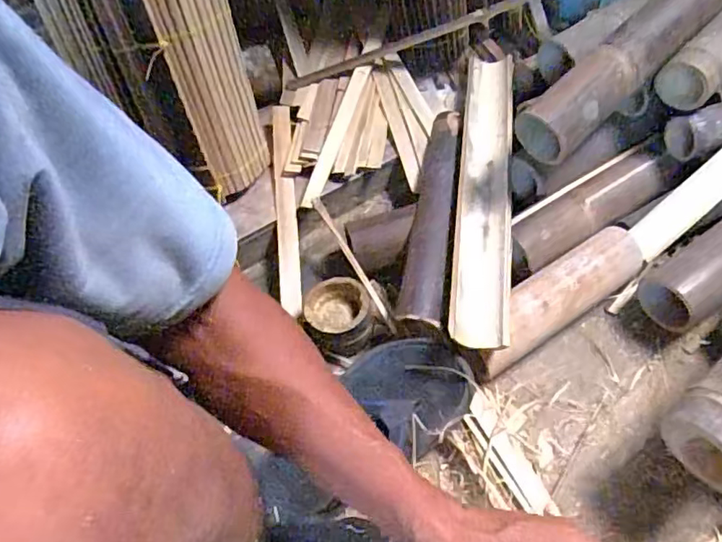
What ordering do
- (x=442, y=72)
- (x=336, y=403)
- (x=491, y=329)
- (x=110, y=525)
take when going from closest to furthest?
(x=110, y=525)
(x=336, y=403)
(x=491, y=329)
(x=442, y=72)

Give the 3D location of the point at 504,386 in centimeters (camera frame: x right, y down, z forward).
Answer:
(16.8, 13.2, 65.2)

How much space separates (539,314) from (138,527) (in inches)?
21.09

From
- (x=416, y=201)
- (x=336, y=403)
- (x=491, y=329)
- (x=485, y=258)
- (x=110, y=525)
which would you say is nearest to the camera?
(x=110, y=525)

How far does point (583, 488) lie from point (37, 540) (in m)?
0.574

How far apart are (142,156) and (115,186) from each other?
24 millimetres

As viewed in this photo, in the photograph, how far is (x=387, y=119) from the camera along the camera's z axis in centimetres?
80.8

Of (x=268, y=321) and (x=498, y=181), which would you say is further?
(x=498, y=181)

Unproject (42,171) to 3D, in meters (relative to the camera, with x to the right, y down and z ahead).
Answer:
(-0.111, -0.036, 0.204)

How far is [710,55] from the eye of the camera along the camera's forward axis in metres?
0.659

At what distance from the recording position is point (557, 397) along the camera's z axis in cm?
64.0

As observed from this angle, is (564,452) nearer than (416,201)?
Yes

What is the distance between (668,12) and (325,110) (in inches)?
18.20

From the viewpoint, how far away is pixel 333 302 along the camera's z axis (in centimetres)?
68.8

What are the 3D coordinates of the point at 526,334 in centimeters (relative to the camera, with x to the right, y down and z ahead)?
(18.7, 6.9, 62.3)

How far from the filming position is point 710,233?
673 millimetres

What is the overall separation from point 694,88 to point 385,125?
0.409m

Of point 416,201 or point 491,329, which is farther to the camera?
point 416,201

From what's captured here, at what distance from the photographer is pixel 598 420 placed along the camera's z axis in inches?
24.50

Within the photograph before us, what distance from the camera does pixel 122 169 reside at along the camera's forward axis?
0.839 ft

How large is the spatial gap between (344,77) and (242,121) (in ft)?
0.576

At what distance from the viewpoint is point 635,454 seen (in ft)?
1.975

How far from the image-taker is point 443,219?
0.713 metres
